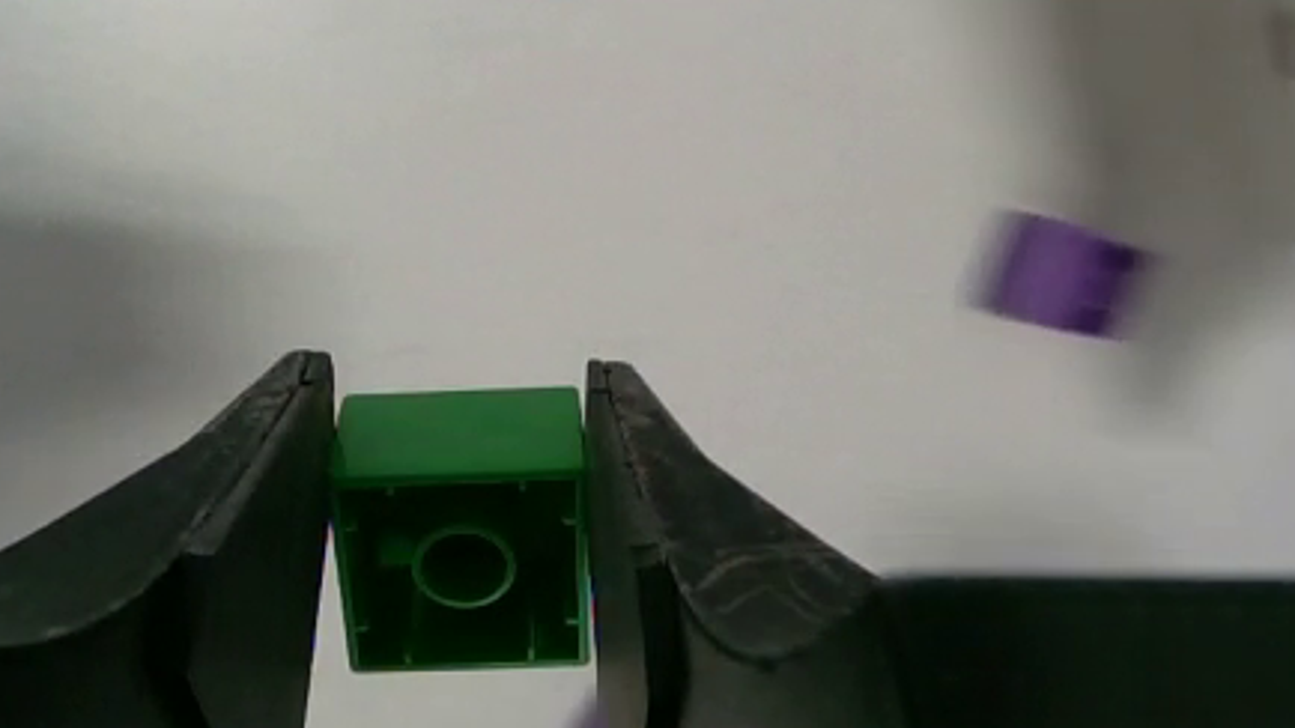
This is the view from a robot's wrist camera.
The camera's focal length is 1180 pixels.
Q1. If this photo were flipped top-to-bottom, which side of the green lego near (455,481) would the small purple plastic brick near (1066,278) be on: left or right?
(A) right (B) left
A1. A

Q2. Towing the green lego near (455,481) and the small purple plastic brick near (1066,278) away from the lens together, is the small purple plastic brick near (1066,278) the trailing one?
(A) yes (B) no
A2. B

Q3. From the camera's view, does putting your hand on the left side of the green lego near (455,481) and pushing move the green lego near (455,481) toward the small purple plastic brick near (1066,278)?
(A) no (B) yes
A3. B

